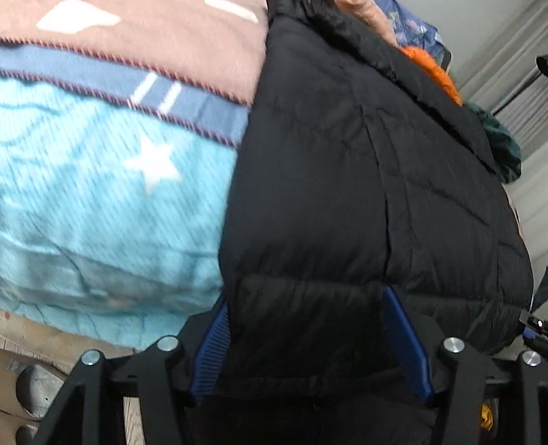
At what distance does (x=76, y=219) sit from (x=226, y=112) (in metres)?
0.08

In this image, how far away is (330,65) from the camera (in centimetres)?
19.6

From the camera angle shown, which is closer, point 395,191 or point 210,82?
point 210,82

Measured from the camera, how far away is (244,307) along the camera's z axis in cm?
10.3

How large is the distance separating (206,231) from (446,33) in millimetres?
2027

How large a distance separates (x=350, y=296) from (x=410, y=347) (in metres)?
0.05

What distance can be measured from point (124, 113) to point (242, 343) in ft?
0.34

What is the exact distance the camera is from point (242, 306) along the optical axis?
0.10 m

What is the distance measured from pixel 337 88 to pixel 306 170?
0.09 metres

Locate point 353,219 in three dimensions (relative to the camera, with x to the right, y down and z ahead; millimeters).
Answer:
(37, -2, 128)

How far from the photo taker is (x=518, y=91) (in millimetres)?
1056

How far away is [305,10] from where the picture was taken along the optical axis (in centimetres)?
24.1

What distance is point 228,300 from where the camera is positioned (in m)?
0.10

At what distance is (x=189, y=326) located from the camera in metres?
0.09

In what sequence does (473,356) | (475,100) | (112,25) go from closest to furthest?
(473,356) → (112,25) → (475,100)

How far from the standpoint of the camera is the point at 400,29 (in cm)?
113.3

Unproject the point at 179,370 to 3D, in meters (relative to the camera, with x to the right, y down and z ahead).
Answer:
(-0.028, 0.042, 0.069)

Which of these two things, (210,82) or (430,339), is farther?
(210,82)

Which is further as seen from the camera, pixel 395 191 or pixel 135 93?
pixel 395 191

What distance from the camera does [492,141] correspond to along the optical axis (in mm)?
569

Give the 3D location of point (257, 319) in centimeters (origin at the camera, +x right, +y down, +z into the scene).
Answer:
(-0.7, 3.7, 10.4)

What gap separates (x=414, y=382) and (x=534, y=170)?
5.233ft

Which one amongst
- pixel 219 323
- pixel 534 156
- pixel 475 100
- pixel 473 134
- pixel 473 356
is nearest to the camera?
pixel 473 356
